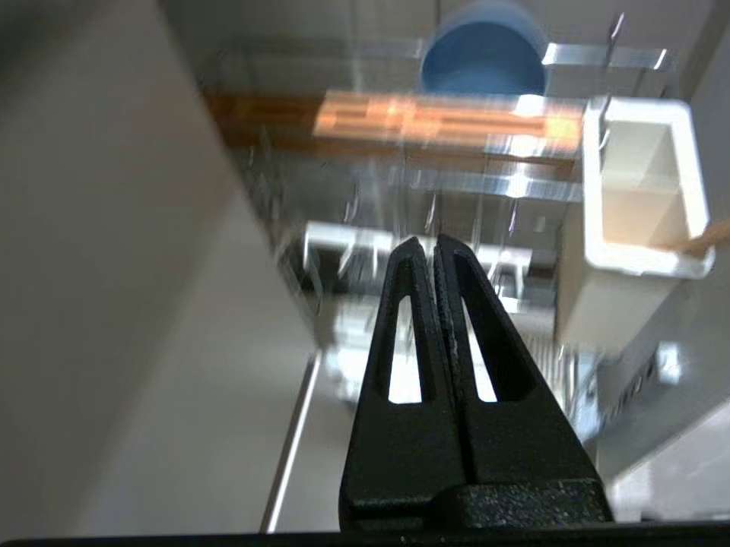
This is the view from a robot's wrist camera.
From the camera's point of view, is the spot at (709, 491) or the spot at (228, 124) farther away? the spot at (709, 491)
What's the straight distance from the spot at (61, 346) over to the spot at (300, 418) in inches? about 11.0in
i need the depth for the spot at (300, 418)
In inches, please. about 17.3in
Is the spot at (43, 200) at less than 10in from the camera? yes
Can you estimate how far the spot at (91, 309) is from the spot at (43, 200) in inches? about 1.8in
